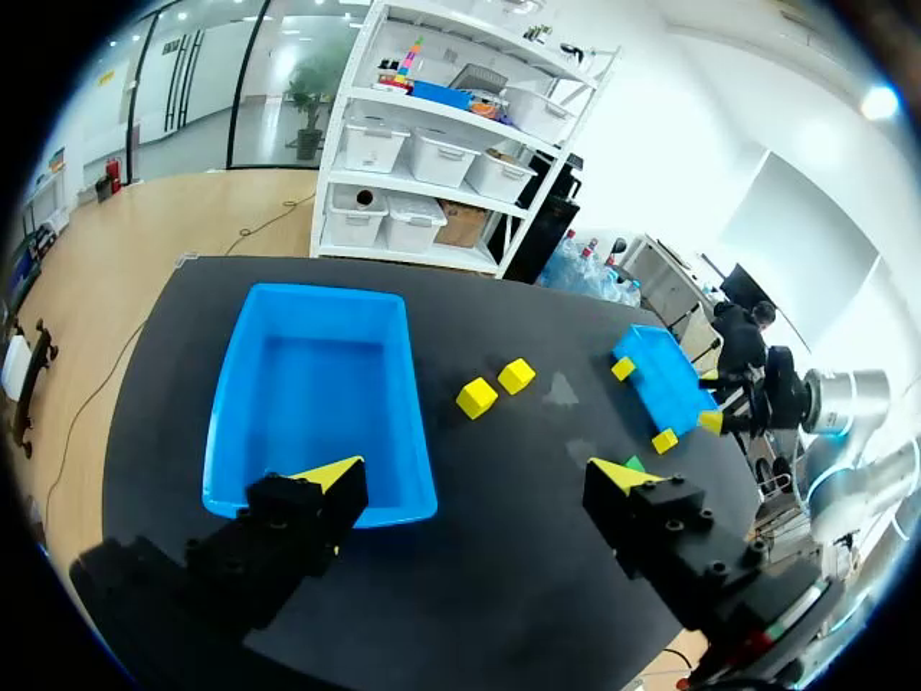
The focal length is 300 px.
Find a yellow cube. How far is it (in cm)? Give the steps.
Position in the image: (478, 396)
Opposite edges: (463, 410), (489, 385)
Span in the image = √((489 − 463)² + (410 − 385)²) = 36 px
Actual span ≈ 4.0 cm
Distance from the camera = focal length × actual span ÷ span in the image = 300 × 4.0 ÷ 36 = 33.3 cm
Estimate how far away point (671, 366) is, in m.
0.58
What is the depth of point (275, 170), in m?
2.05
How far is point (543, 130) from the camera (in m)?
1.19
